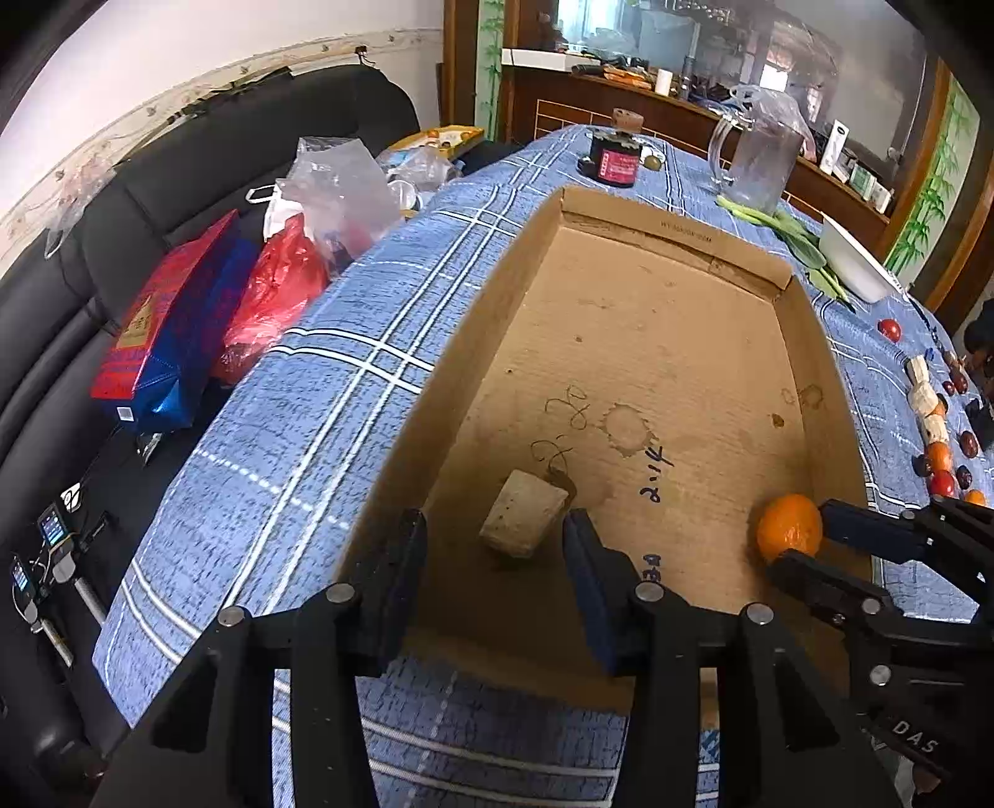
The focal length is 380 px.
I need to know whether the beige block near column 525, row 523 is too wide for fingers that open to 1 cm. Is it?
(A) No
(B) Yes
(B)
Would getting the shallow cardboard box near column 670, row 230 to the beige block near column 525, row 523 involve moving it closer to the camera or farther from the camera?
(A) farther
(B) closer
(B)
To get the orange mandarin to the shallow cardboard box near column 670, row 230, which way does it have to go in the frame: down or up?
(A) up
(B) down
(A)
